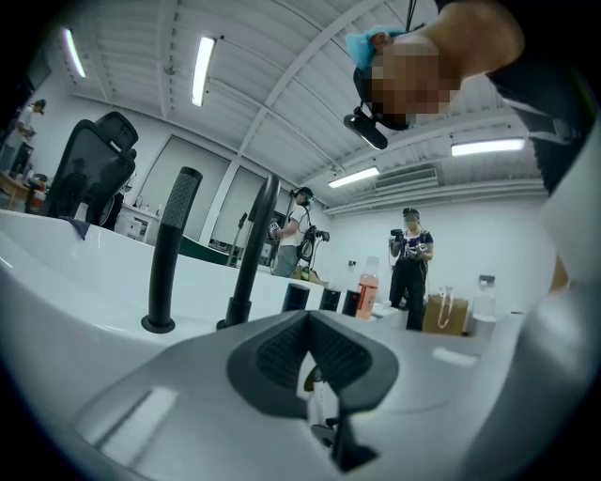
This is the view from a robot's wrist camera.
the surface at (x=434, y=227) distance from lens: 2.22 m
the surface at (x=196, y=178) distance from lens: 0.13 m
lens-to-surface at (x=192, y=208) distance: 2.47 m
